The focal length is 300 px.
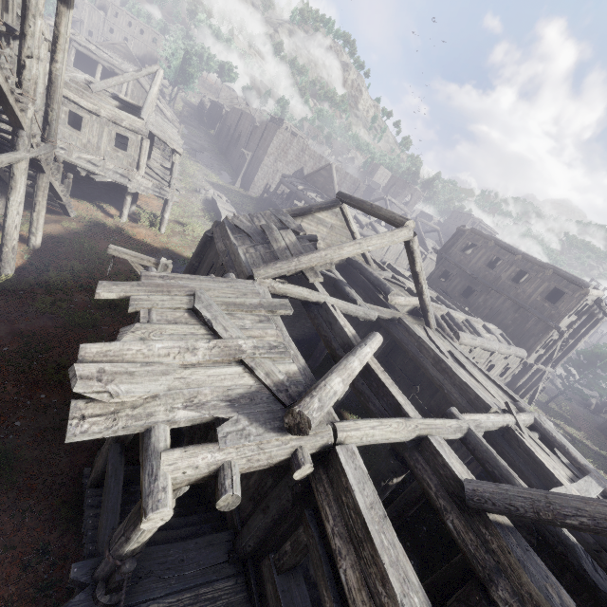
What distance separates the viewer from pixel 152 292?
617 cm

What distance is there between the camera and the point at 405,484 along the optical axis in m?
12.4

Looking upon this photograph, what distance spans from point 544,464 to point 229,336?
26.9 ft

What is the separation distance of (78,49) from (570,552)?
44592 millimetres

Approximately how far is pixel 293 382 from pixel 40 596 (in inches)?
248

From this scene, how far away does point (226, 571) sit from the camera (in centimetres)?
522

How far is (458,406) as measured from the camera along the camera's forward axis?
368 inches

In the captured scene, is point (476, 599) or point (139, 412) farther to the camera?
point (476, 599)

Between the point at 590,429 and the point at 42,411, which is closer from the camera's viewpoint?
the point at 42,411

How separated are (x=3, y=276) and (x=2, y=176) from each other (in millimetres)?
5215

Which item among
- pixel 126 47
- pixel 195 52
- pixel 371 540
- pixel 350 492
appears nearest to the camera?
pixel 371 540

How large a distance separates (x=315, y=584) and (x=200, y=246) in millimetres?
10730

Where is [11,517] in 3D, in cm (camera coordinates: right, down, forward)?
(-609, 447, 634)

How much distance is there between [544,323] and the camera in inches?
760

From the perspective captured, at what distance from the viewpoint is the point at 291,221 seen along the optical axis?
1103 centimetres

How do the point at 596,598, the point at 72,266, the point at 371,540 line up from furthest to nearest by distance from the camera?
the point at 72,266
the point at 596,598
the point at 371,540

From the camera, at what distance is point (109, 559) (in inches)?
161

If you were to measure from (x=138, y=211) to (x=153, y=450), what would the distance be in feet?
70.2

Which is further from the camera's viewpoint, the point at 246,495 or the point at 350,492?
the point at 246,495

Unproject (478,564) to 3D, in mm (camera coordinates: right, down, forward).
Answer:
(2730, 4076, 4734)

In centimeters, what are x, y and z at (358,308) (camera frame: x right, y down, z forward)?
(184, 18, 1027)

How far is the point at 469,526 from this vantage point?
16.5 ft

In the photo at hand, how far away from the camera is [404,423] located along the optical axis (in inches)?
227
